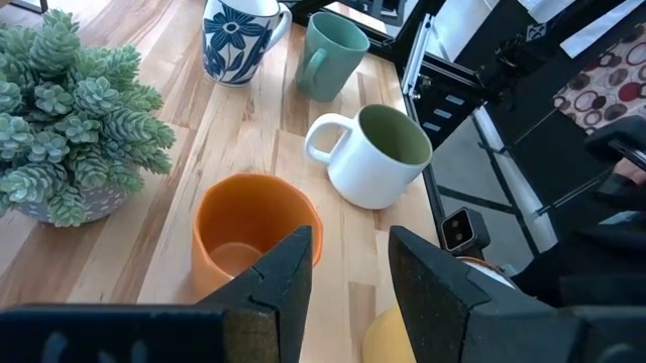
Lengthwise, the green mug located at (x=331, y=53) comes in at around 12 cm.
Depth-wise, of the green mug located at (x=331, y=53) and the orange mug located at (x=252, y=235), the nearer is the orange mug.
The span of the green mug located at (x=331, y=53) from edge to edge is 8 cm.
